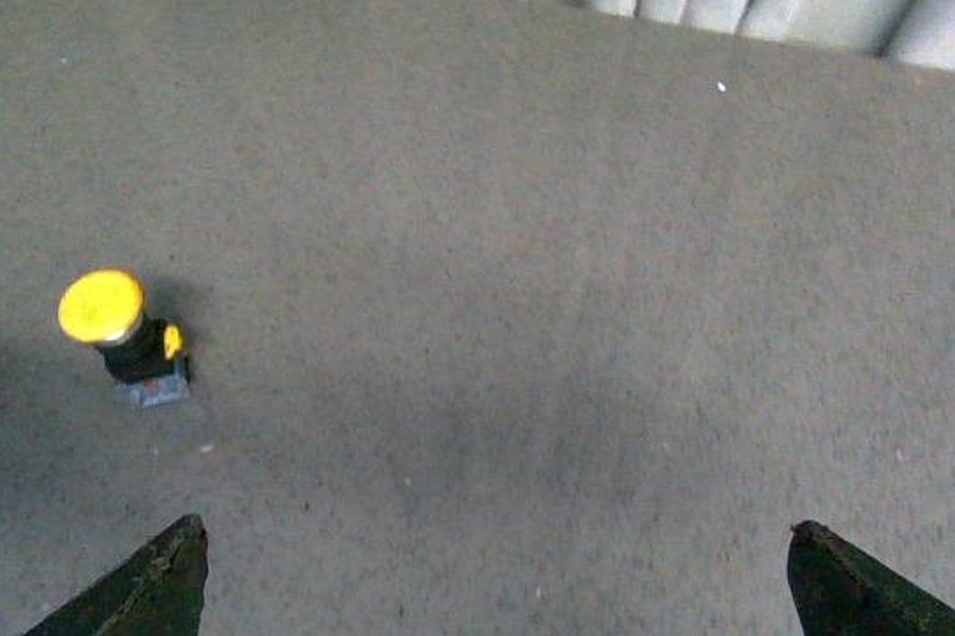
In this picture, how far from the camera is the yellow button at [101, 303]? Round it.
About 12 inches.
2 inches of clearance, enough for the yellow button at [101, 303]? True or false?
True
